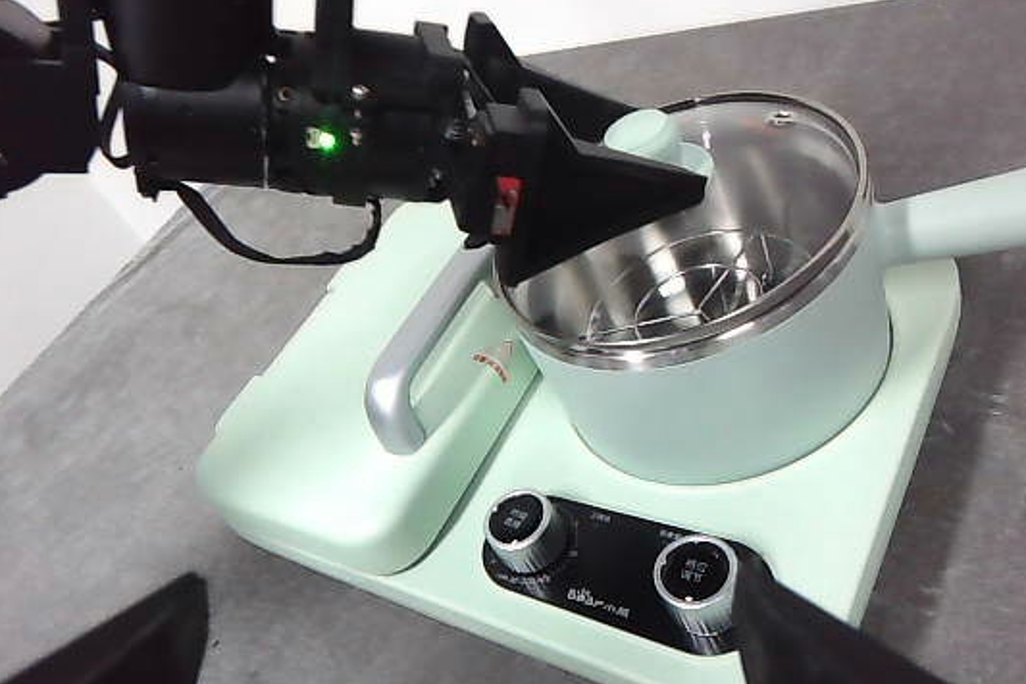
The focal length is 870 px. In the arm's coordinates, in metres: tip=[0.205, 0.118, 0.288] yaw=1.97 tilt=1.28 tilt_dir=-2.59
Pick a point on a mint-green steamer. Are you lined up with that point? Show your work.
Mint-green steamer: at (745, 394)
Going straight down, the gripper lands: below the image
Offset right in the image: about 0.043 m
Offset up in the image: about 0.179 m
Image right, in the arm's axes = (cos(yaw), sin(yaw)) = (cos(1.97), sin(1.97)) = (-0.389, 0.921)
Image up, in the arm's axes = (-sin(yaw), cos(yaw)) = (-0.921, -0.389)
Move = offset right * image right + offset up * image up = 0.043 * (-0.389, 0.921) + 0.179 * (-0.921, -0.389) = (-0.182, -0.030) m
Goal = tip + move = (0.205, 0.118) + (-0.182, -0.030) = (0.023, 0.088) m
Distance to move = sqrt((-0.182)^2 + (-0.030)^2) = 0.184 m
Lined up (within 0.02 m)? 0.184 >= 0.02, so no
